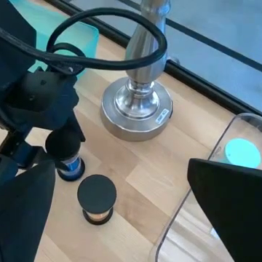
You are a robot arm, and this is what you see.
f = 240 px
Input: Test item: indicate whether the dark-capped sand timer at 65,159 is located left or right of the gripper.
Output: left
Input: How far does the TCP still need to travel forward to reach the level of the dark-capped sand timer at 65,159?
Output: 17.5 cm
